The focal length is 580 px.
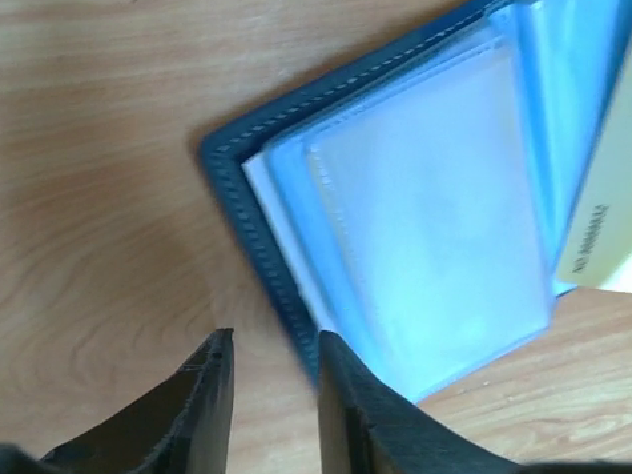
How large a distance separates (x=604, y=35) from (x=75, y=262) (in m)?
0.139

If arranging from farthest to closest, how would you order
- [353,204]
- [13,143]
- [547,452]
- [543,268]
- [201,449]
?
[547,452], [543,268], [353,204], [13,143], [201,449]

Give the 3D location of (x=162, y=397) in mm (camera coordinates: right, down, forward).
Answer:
(-26, 27, 94)

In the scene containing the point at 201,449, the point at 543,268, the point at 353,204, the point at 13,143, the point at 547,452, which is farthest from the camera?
the point at 547,452

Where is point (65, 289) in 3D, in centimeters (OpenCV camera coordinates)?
(-5.9, 1.2, 13.0)

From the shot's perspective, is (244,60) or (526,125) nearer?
(244,60)

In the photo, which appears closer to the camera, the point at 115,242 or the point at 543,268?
the point at 115,242

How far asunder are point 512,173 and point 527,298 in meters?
0.042

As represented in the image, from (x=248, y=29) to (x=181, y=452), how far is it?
90 millimetres

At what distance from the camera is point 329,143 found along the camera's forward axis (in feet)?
0.430

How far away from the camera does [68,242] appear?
127mm

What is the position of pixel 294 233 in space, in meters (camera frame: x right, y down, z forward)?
(-0.005, -0.001, 0.138)

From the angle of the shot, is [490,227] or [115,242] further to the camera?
[490,227]

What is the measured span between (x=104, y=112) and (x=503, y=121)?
95 millimetres

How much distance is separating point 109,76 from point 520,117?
0.099 metres

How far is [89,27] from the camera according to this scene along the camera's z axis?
112mm

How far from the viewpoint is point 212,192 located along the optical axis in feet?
0.445

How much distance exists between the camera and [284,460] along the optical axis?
18.0 cm

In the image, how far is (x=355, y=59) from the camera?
13.6 cm

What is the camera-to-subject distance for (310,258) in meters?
0.142

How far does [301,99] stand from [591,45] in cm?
7.5

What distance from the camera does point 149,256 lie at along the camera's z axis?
0.136 metres

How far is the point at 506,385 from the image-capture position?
0.684 ft
